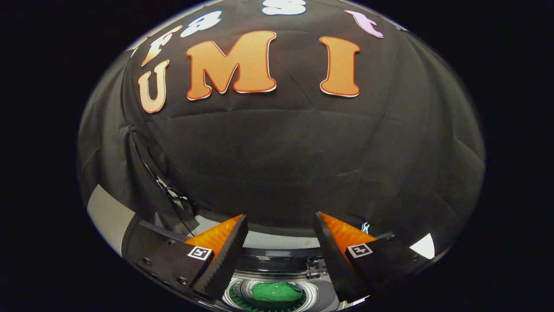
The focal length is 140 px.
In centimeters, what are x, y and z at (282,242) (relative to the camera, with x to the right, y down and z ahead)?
(1.8, 75.6, 99.7)

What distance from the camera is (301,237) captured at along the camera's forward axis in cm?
102.1

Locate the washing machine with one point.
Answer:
(277, 271)

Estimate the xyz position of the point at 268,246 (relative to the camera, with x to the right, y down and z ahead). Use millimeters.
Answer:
(-92, 798, 968)

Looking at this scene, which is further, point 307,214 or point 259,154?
point 307,214

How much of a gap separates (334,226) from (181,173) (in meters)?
0.99

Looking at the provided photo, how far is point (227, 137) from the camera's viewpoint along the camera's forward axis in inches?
22.76

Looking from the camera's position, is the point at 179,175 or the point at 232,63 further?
the point at 179,175

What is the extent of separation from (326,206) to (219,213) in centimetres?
87.8

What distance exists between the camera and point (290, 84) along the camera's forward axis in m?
0.44

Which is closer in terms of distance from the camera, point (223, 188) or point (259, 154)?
point (259, 154)

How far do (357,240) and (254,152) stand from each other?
571mm

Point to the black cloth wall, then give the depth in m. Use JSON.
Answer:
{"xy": [281, 164], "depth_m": 0.638}

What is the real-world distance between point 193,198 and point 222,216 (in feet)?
1.06

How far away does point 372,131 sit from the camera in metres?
0.52

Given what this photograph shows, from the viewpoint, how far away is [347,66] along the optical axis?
1.227 feet

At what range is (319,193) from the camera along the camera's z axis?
28.63 inches

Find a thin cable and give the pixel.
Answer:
(170, 195)

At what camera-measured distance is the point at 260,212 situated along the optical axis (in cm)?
89.1

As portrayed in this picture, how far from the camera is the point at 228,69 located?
1.322 feet
